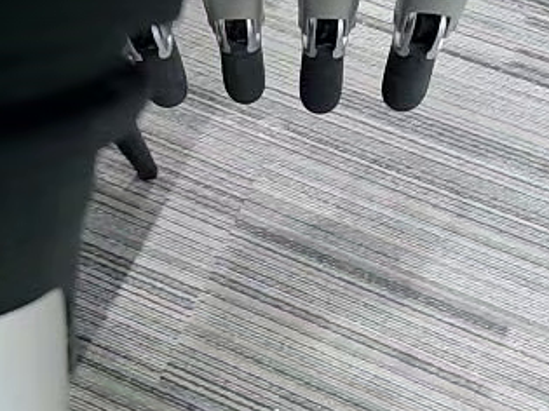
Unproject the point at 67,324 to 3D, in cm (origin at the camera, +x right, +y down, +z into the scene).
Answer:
(-3.1, 1.8, 8.1)

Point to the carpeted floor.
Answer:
[534,307]

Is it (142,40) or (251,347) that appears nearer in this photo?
(142,40)

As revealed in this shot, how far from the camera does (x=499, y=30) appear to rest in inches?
29.22

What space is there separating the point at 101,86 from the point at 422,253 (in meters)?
0.60

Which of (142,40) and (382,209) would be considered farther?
(382,209)

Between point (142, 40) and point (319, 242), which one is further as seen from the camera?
point (319, 242)

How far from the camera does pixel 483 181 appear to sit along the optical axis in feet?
2.18

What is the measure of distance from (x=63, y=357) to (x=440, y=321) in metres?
0.57

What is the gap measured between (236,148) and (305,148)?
0.283 ft

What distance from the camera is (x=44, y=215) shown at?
68 mm

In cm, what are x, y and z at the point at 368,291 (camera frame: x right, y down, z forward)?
(10.5, 9.7, 61.6)

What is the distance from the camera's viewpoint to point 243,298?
61.5 centimetres

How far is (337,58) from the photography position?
16.8 centimetres

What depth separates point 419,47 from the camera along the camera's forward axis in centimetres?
15.5

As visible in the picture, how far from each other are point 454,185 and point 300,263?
0.688 feet

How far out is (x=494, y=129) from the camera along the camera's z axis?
2.261 ft

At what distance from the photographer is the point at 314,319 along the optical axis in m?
0.61
